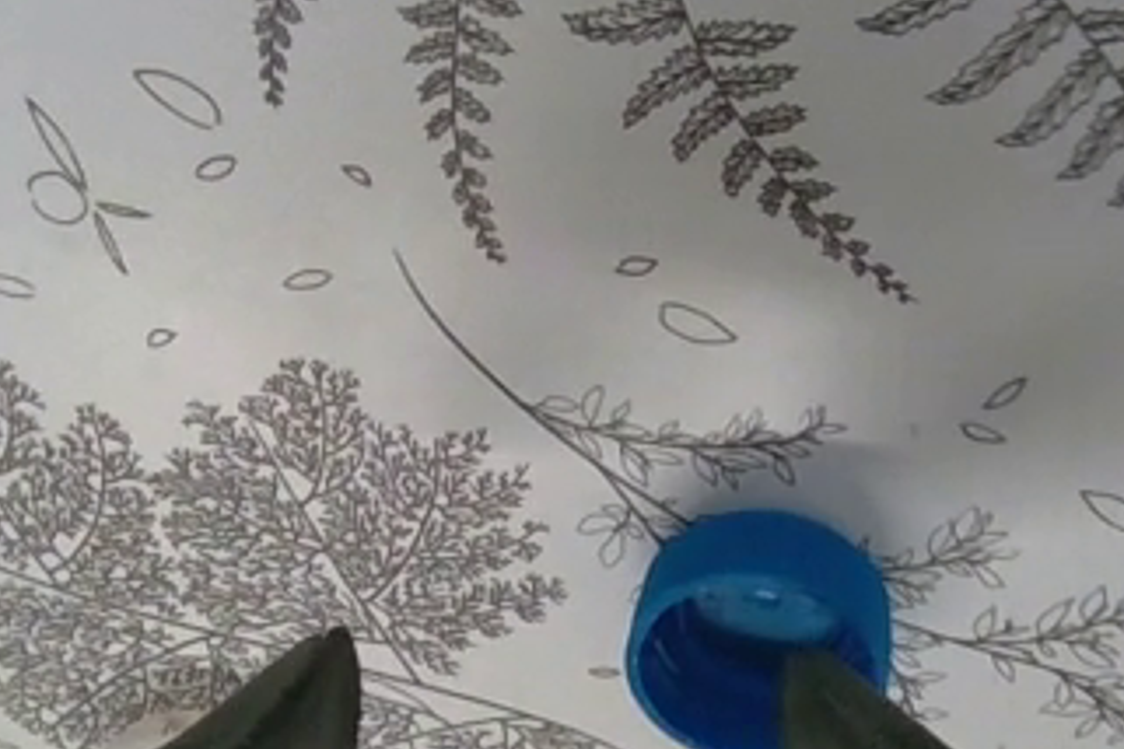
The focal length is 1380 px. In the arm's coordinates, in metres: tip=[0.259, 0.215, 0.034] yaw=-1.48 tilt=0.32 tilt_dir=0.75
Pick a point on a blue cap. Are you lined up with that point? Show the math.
Blue cap: at (751, 589)
Going straight down, the gripper lands at: (607, 537)
Error right in the image ≈ 0.018 m
Error up in the image ≈ 0.002 m
Image right, in the arm's axes = (cos(yaw), sin(yaw)) = (cos(-1.48), sin(-1.48)) = (0.091, -0.996)
Image up, in the arm's axes = (-sin(yaw), cos(yaw)) = (0.996, 0.091)
Move = error right × image right + error up × image up = 0.018 × (0.091, -0.996) + 0.002 × (0.996, 0.091) = (0.004, -0.018) m
Goal = tip + move = (0.259, 0.215) + (0.004, -0.018) = (0.263, 0.197) m
Distance to move = √(0.004² + (-0.018)²) = 0.018 m
Lined up (within 0.02 m)? 0.018 < 0.02, so yes
